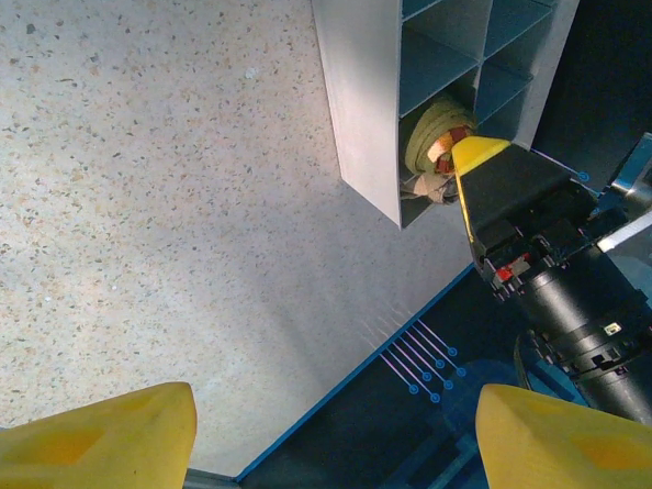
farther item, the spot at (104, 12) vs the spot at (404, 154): the spot at (404, 154)
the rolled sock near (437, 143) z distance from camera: 0.285 m
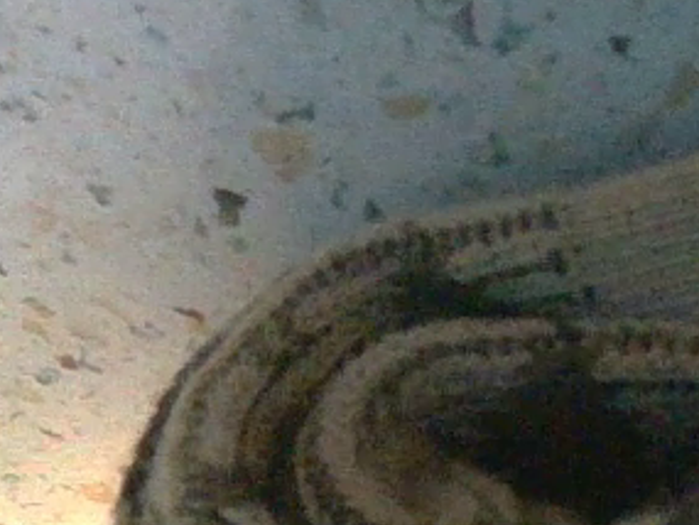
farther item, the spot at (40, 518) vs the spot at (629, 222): the spot at (40, 518)
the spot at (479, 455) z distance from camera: 0.067 m
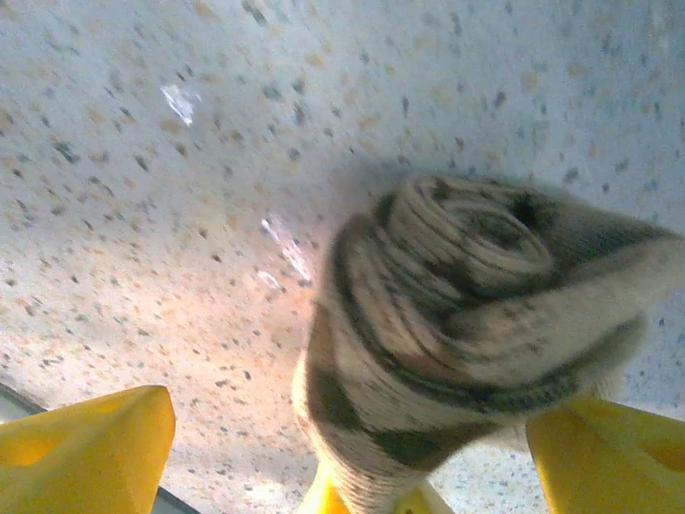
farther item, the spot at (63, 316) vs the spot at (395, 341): the spot at (63, 316)
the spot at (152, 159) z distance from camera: 0.100 m
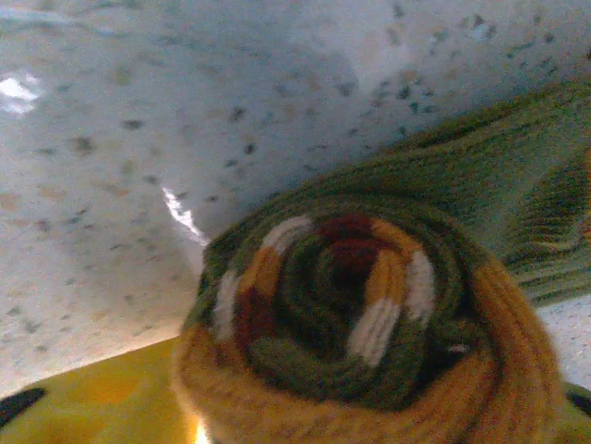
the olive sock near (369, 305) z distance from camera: 0.063 m
